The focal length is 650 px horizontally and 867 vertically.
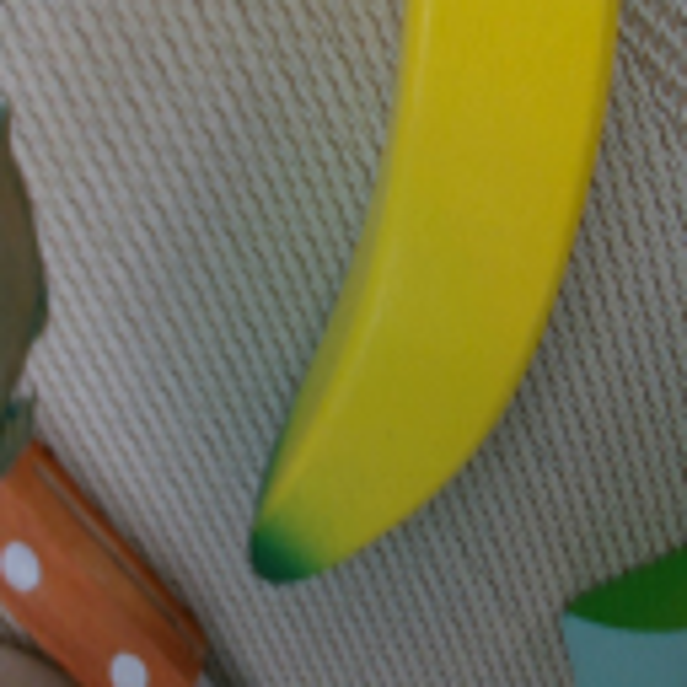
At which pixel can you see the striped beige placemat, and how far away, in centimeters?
(190, 244), 10.1 centimeters

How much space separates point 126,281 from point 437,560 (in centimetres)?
6.3

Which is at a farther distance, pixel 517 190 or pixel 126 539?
pixel 126 539

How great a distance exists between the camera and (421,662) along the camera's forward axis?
12.1cm

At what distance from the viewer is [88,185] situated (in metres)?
0.100

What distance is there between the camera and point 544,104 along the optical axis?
7.1 centimetres

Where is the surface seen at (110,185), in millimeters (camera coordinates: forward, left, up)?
(100, 35, 19)

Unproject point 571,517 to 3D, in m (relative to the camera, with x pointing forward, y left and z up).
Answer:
(0.112, -0.039, -0.021)

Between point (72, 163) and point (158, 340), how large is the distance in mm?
24

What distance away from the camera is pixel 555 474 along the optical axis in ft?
0.359

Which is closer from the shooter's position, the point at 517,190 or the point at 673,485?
the point at 517,190

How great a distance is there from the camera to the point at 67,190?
100mm

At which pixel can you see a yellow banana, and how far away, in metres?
(442, 297), 0.077 metres

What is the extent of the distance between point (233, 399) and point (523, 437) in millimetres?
48

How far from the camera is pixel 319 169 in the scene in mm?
96

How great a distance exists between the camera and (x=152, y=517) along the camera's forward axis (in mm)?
116

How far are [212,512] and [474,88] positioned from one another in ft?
0.234

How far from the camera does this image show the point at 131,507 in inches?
4.53

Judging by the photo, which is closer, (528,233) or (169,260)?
(528,233)
